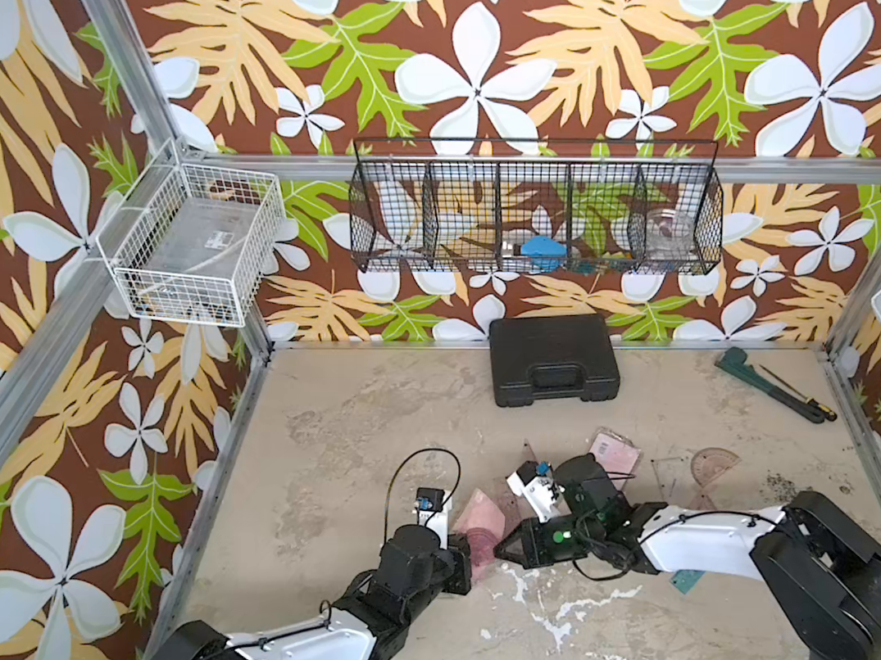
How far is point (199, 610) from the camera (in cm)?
89.2
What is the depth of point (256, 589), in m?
0.908
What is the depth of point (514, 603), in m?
0.897
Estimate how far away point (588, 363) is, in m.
1.118
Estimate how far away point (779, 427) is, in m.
1.114
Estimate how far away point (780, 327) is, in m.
1.248
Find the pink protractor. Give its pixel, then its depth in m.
(707, 463), 1.053 m
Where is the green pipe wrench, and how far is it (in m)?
(733, 359), 1.195 m
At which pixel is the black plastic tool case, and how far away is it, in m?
(532, 356), 1.171 m
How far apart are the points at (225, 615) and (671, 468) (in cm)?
74.5
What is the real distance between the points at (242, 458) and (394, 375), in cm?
31.6
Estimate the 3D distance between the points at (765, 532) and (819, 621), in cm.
8.2
